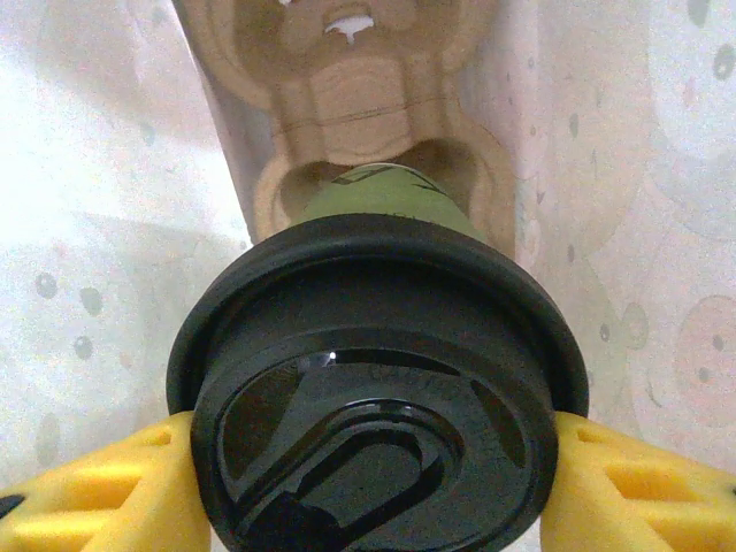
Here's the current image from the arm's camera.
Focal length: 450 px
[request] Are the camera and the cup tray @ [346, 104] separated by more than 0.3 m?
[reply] No.
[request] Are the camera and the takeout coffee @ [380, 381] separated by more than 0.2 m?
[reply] No.
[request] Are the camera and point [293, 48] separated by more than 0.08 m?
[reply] Yes.
